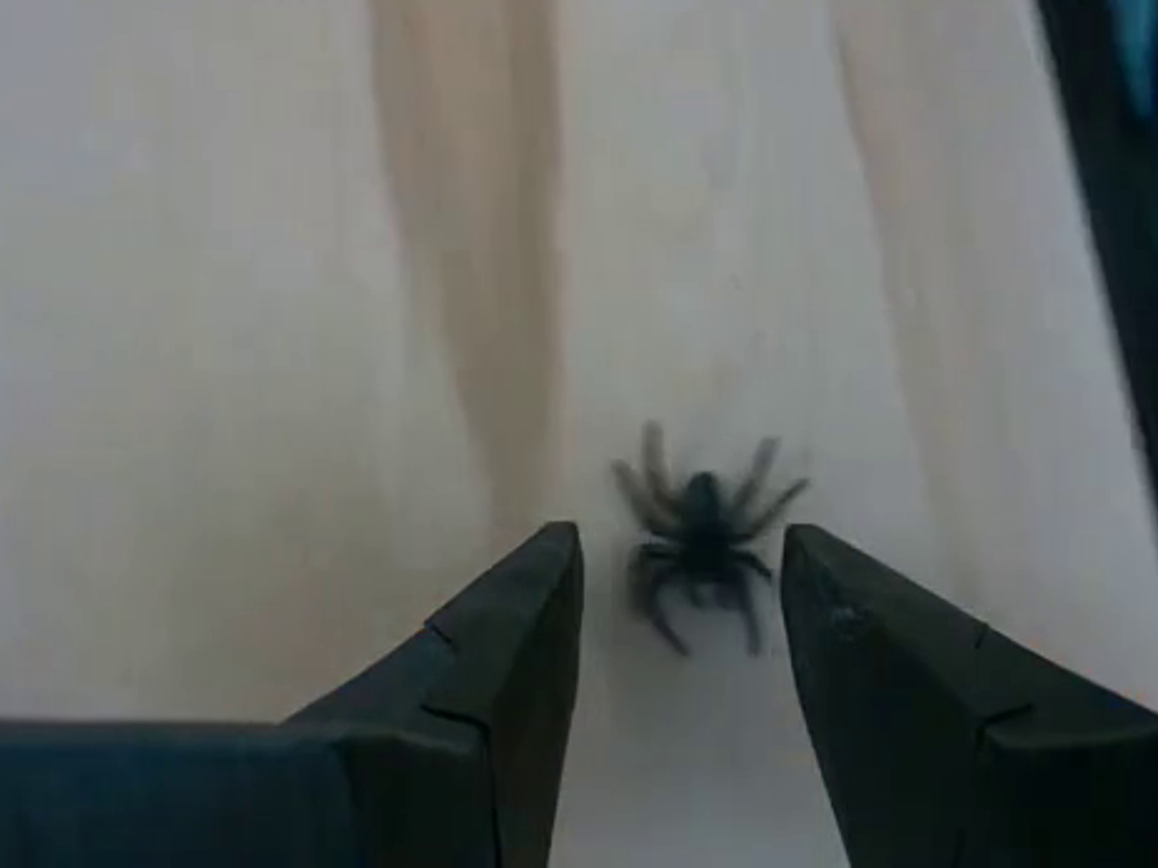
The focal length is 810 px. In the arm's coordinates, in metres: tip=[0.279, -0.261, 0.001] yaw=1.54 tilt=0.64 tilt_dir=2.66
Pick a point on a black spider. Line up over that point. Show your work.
Black spider: at (697, 542)
Spot straight below the gripper: (658, 570)
Offset right in the picture ≈ 0.006 m
Offset up in the picture ≈ 0.004 m
Picture right, in the arm's axes = (cos(yaw), sin(yaw)) = (cos(1.54), sin(1.54)) = (0.031, 1.000)
Picture up, in the arm's axes = (-sin(yaw), cos(yaw)) = (-1.000, 0.031)
Move = offset right · picture right + offset up · picture up = 0.006 · (0.031, 1.000) + 0.004 · (-1.000, 0.031) = (-0.004, 0.006) m
Goal = tip + move = (0.279, -0.261) + (-0.004, 0.006) = (0.275, -0.255) m
Distance to move = √((-0.004)² + 0.006²) = 0.007 m
Already lined up (within 0.02 m)? 0.007 < 0.02, so yes
